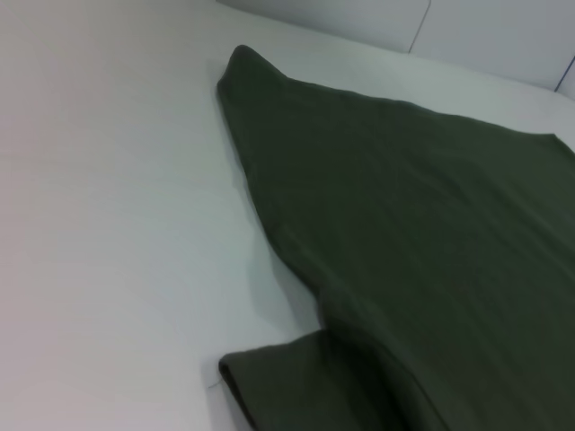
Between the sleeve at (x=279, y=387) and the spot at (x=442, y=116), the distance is 55.4 cm.
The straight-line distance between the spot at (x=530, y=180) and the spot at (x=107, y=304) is 50.8 cm.
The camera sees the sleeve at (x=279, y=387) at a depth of 24.6 cm.
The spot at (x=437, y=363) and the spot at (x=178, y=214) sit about 17.4 cm from each other.
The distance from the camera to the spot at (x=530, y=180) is 61.1 cm.
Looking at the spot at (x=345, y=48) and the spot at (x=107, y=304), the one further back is the spot at (x=345, y=48).
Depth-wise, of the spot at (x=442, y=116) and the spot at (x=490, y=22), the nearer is the spot at (x=442, y=116).
